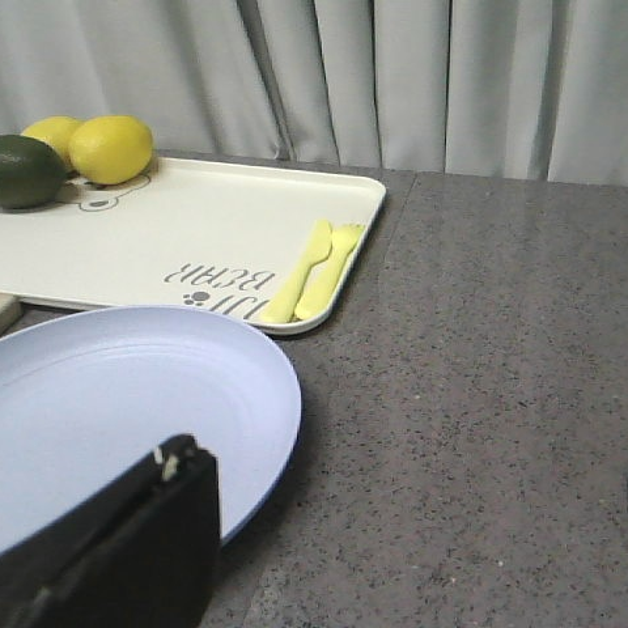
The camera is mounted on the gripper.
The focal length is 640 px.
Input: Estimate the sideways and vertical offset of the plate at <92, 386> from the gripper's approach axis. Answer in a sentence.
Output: The sideways and vertical offset from the gripper's axis to the plate at <92, 386> is 20.7 centimetres left and 12.8 centimetres down.
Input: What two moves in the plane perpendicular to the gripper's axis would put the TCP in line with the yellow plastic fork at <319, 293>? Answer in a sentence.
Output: The alignment correction needed for the yellow plastic fork at <319, 293> in the tool frame is 7.2 centimetres left and 9.8 centimetres down.
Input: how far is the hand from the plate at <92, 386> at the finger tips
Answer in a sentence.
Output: The plate at <92, 386> lies roughly 36.4 centimetres from the fingertips.
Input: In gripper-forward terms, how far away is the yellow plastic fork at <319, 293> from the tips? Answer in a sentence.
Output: To be level with the yellow plastic fork at <319, 293>, the gripper must still advance 36.5 centimetres.
